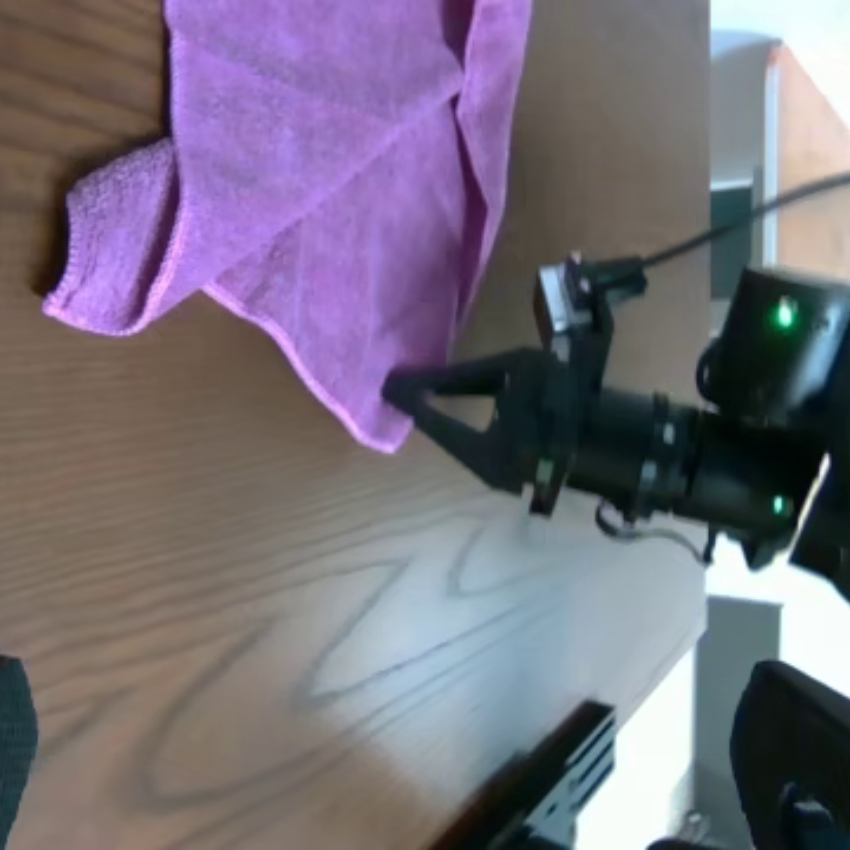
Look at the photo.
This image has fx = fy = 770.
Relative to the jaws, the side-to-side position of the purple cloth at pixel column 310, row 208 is 0.032 m left.
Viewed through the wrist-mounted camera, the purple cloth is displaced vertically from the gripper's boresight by 0.004 m up.
